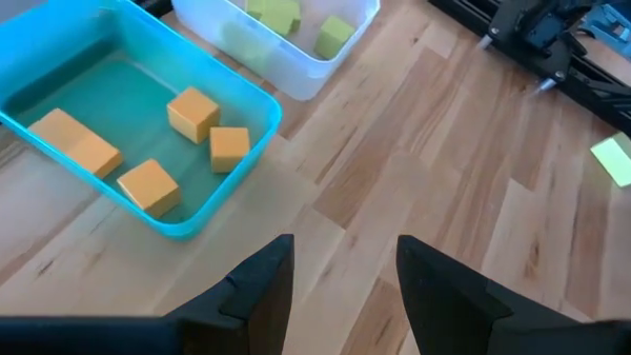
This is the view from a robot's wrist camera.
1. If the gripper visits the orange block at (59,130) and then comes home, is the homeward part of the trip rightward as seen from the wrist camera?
Yes
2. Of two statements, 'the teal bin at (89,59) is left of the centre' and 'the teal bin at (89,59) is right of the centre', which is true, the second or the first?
The first
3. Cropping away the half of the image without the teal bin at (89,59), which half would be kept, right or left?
Left
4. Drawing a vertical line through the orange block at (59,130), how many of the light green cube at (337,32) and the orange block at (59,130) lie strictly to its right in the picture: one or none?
One
